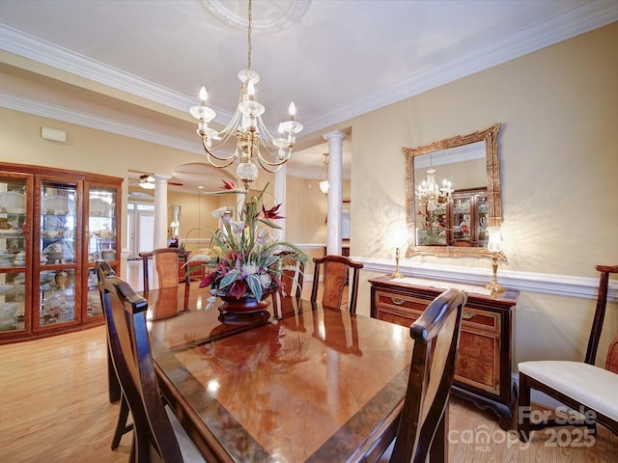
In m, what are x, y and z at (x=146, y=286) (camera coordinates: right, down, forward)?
(-1.41, 0.48, 2.14)

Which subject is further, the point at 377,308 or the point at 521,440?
the point at 377,308

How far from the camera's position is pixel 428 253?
2.33 m

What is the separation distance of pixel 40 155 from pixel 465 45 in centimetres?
447

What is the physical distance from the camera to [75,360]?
2297 millimetres

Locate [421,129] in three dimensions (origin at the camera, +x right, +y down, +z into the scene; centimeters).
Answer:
(110, -99, 241)

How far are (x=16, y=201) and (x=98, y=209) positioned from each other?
2.25 ft

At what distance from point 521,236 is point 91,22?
11.7ft

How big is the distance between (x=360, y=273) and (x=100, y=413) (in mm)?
2460

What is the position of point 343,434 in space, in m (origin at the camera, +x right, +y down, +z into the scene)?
(0.08, 0.48, 0.58)

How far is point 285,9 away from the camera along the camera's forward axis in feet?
5.49

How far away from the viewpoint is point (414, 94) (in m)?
2.45

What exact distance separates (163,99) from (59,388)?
109 inches

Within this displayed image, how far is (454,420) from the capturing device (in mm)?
1628

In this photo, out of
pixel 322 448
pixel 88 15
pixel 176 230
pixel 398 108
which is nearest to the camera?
pixel 322 448

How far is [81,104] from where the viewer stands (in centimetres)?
281

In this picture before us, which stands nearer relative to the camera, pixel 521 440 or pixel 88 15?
pixel 521 440

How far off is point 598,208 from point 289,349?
216 cm

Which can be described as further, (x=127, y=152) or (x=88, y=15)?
(x=127, y=152)

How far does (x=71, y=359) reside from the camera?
7.58ft

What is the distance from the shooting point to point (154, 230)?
3883mm

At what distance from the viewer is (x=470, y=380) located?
66.4 inches

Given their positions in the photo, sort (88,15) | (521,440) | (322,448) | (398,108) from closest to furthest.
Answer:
(322,448) → (521,440) → (88,15) → (398,108)
